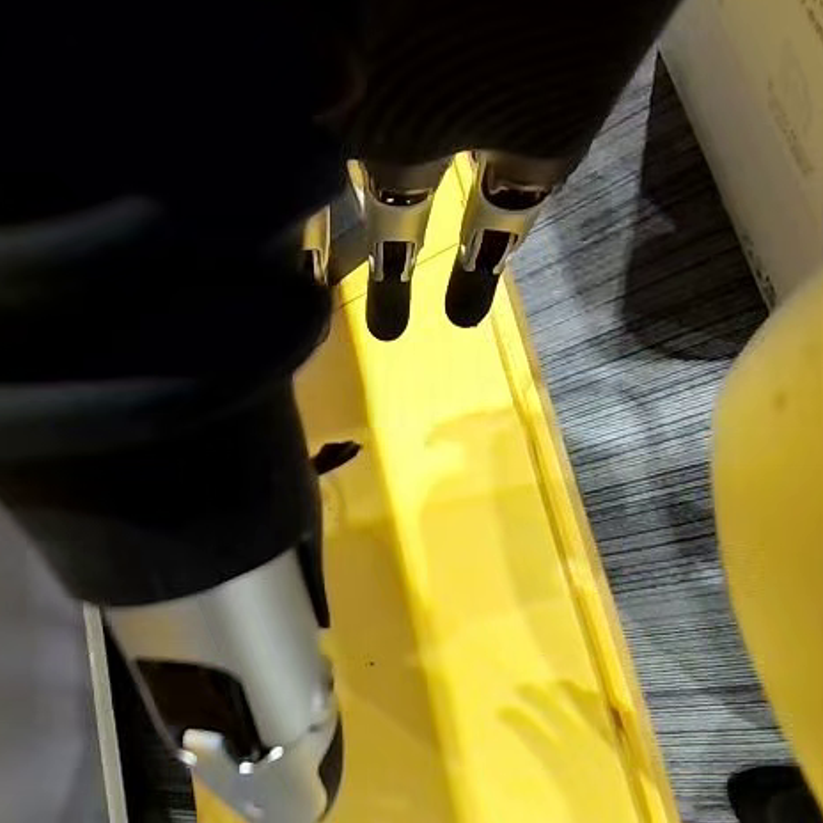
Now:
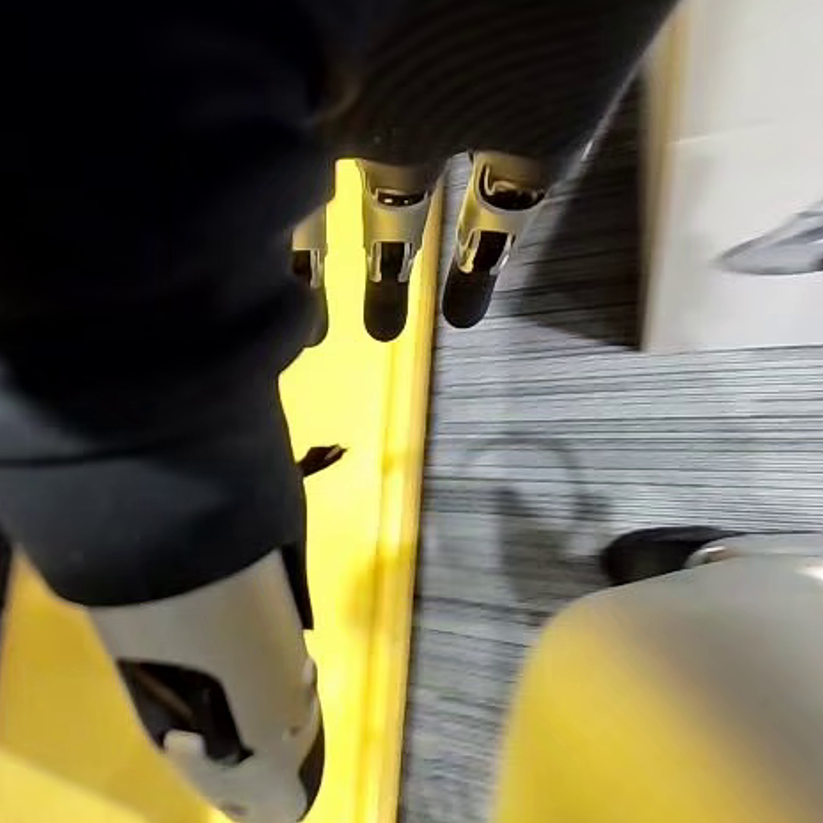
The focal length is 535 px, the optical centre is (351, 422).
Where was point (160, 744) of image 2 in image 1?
on the gripper
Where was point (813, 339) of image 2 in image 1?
out of view
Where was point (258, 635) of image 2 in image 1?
on the gripper
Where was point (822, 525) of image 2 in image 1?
out of view
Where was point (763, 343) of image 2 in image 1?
out of view
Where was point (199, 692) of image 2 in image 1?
on the gripper
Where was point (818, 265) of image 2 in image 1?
out of view
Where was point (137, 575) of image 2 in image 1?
on the gripper
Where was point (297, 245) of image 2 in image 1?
on the gripper
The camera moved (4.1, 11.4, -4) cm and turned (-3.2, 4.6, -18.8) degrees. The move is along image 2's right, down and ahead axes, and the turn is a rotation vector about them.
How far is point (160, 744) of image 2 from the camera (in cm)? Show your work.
Same point in image 1: it moves with the camera, so can't triangulate
Estimated depth: about 7.4 cm
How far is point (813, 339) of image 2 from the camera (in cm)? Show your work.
Same point in image 1: out of view, so can't triangulate
Estimated depth: about 47.5 cm
